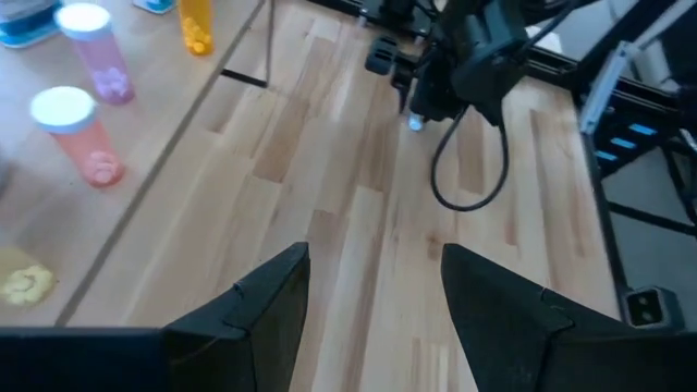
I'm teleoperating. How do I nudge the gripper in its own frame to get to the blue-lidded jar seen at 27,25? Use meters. left: 0.24 m / up: 0.09 m / forward: 0.18 m
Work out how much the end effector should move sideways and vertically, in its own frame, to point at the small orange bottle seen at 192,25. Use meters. left: 0.14 m / up: 0.09 m
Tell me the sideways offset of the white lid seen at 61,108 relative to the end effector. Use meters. left: 0.16 m
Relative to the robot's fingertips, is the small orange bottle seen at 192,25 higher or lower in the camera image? higher
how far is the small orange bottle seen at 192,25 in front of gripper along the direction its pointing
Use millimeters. about 209 mm
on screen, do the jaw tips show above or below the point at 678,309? above
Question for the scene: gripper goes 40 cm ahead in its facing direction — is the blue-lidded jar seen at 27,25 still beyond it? no
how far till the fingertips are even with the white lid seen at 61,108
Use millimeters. about 83 mm
